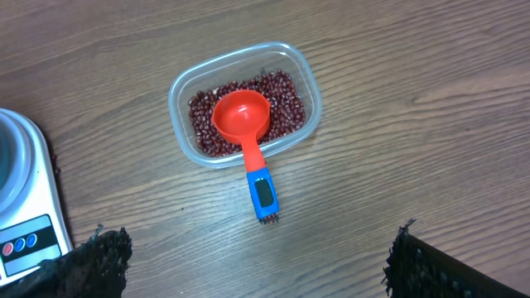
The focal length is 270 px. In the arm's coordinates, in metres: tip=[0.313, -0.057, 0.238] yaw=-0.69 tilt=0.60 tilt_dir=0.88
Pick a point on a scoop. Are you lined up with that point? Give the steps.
Scoop: at (242, 110)
Where the gripper would land, going straight down: (263, 214)
Offset right in the image ≈ -0.026 m
Offset up in the image ≈ 0.117 m
Image right, in the arm's axes = (cos(yaw), sin(yaw)) = (cos(-0.69), sin(-0.69)) = (0.771, -0.637)
Image up, in the arm's axes = (-sin(yaw), cos(yaw)) = (0.637, 0.771)
Move = offset right × image right + offset up × image up = -0.026 × (0.771, -0.637) + 0.117 × (0.637, 0.771) = (0.054, 0.107) m
Target = tip + move = (0.313, -0.057) + (0.054, 0.107) = (0.367, 0.050) m
Distance to move = √(0.054² + 0.107²) = 0.120 m
Lined up (within 0.02 m)? 0.120 ≥ 0.02, so no
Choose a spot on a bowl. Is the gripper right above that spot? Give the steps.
Bowl: at (238, 65)
Where the gripper would land, going straight down: (263, 214)
Offset right in the image ≈ -0.031 m
Offset up in the image ≈ 0.163 m
Image right, in the arm's axes = (cos(yaw), sin(yaw)) = (cos(-0.69), sin(-0.69)) = (0.771, -0.637)
Image up, in the arm's axes = (-sin(yaw), cos(yaw)) = (0.637, 0.771)
Move = offset right × image right + offset up × image up = -0.031 × (0.771, -0.637) + 0.163 × (0.637, 0.771) = (0.080, 0.145) m
Target = tip + move = (0.313, -0.057) + (0.080, 0.145) = (0.393, 0.088) m
Distance to move = √(0.080² + 0.145²) = 0.166 m
Lined up (within 0.02 m)? 0.166 ≥ 0.02, so no
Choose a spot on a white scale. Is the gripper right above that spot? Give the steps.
White scale: at (36, 242)
Where the gripper would land, going straight down: (263, 214)
Offset right in the image ≈ -0.272 m
Offset up in the image ≈ -0.041 m
Image right, in the arm's axes = (cos(yaw), sin(yaw)) = (cos(-0.69), sin(-0.69)) = (0.771, -0.637)
Image up, in the arm's axes = (-sin(yaw), cos(yaw)) = (0.637, 0.771)
Move = offset right × image right + offset up × image up = -0.272 × (0.771, -0.637) + (-0.041) × (0.637, 0.771) = (-0.236, 0.142) m
Target = tip + move = (0.313, -0.057) + (-0.236, 0.142) = (0.077, 0.085) m
Distance to move = √((-0.236)² + 0.142²) = 0.275 m
Lined up (within 0.02 m)? 0.275 ≥ 0.02, so no
